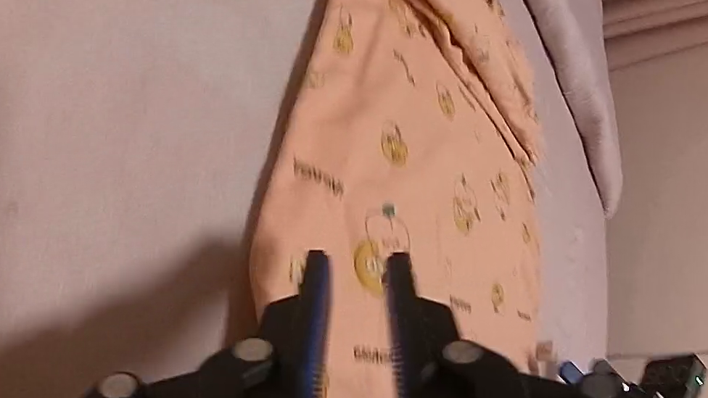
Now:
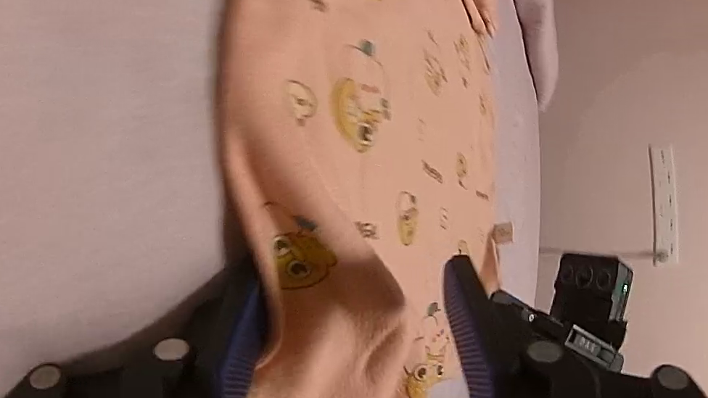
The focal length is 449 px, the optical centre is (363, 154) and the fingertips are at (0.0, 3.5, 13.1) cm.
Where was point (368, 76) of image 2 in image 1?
[389, 235]
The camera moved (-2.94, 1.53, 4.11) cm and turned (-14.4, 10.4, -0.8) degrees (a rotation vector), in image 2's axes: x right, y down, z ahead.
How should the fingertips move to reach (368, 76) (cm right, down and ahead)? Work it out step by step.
Match in image 1: (389, 235)
Lens distortion: small
With the camera's turn undone = (389, 235) rotated by (14.4, -10.4, 0.8) degrees = (307, 121)
Disparity in x = 307 − 368 = -61 px
Pixels from centre = 307 − 363 = -56 px
Depth = (focal length × move right − pixels from centre × move ahead) / disparity = (449 × (-2.94) − (-56) × 4.11) / (-61) = (-1320.06 − (-230.16)) / (-61) = -1089.9 / (-61) = 17.9 cm
Right of the camera = (x − centre x) × depth / focal length = (368 − 363) × 17.9 / 449 = 0.2 cm
Down from the camera = (y − centre y) × depth / focal length = (76 − 154) × 17.9 / 449 = -3.1 cm
From the fingertips = (right, down, depth) − fingertips = (0.2, -3.1, 17.9) − (0.0, 3.5, 13.1) = (0.2, -6.6, 4.8) cm
Would the fingertips close on that exact spot? no
